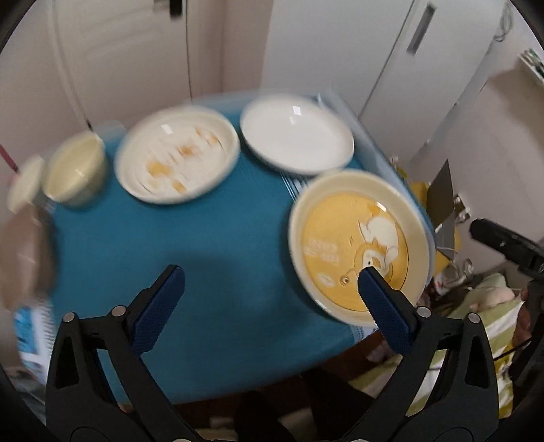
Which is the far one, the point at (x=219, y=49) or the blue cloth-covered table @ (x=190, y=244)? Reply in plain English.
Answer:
The point at (x=219, y=49).
